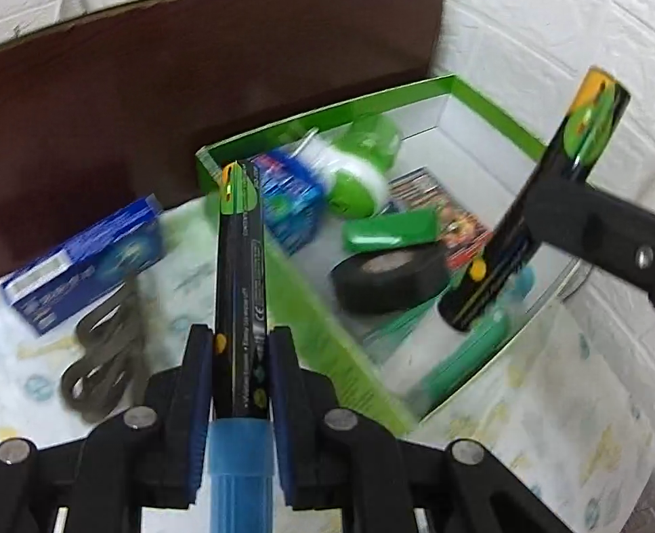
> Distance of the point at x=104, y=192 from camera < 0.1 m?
No.
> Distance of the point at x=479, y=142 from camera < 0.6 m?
Yes.
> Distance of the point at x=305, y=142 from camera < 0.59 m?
Yes.
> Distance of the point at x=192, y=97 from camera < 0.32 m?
Yes.
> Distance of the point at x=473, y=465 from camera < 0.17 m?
Yes.
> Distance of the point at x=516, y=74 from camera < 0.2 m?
No.
